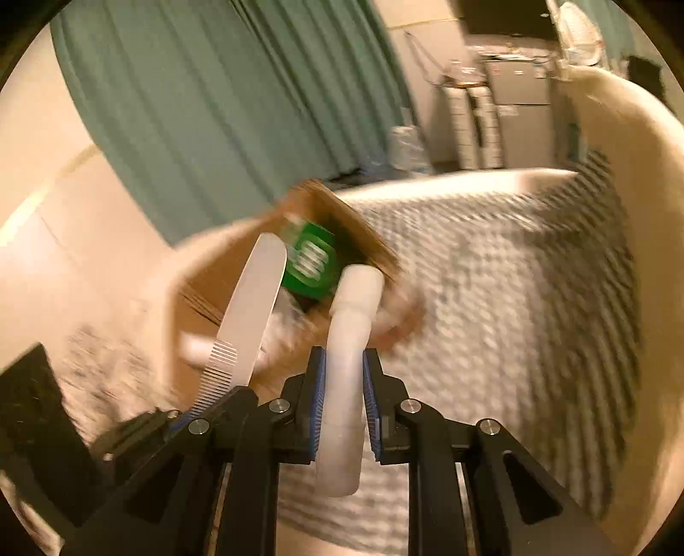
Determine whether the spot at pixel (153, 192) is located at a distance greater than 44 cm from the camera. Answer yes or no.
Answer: Yes.
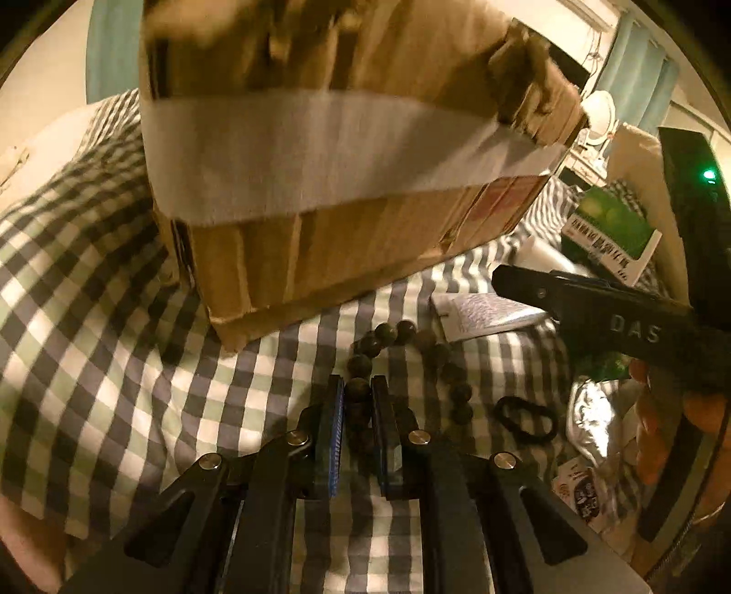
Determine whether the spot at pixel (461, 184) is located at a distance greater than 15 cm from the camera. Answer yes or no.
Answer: No.
